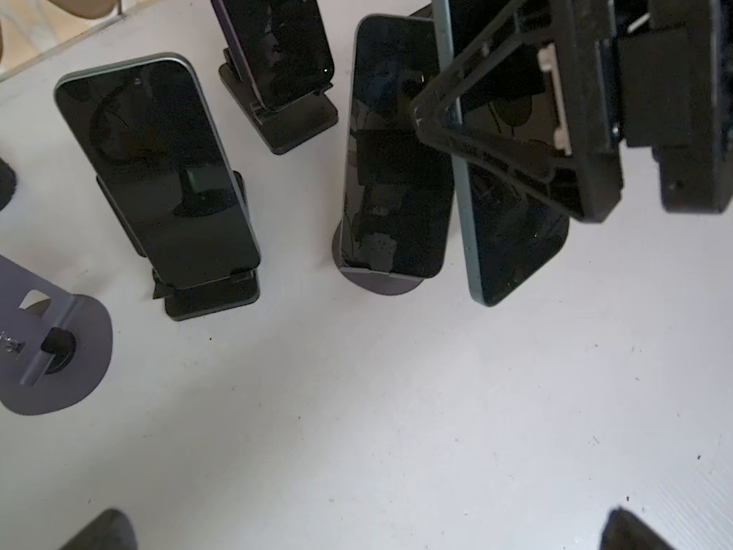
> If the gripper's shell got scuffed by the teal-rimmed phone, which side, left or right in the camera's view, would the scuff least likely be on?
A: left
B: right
B
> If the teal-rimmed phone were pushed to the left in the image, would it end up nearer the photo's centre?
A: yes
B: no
B
